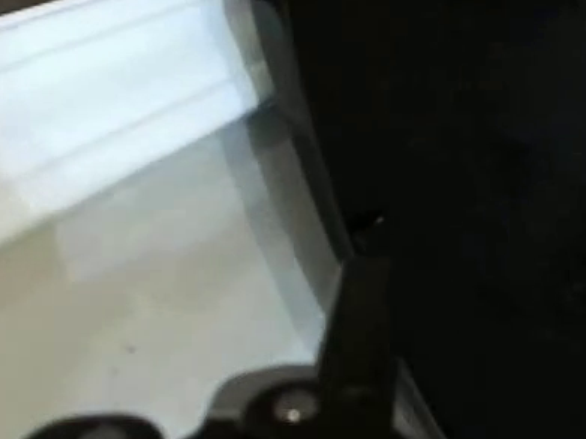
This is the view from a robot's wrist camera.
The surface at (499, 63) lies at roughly 20 inches from the camera.
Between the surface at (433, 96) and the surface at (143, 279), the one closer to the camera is the surface at (143, 279).
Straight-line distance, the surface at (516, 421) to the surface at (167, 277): 7 inches.
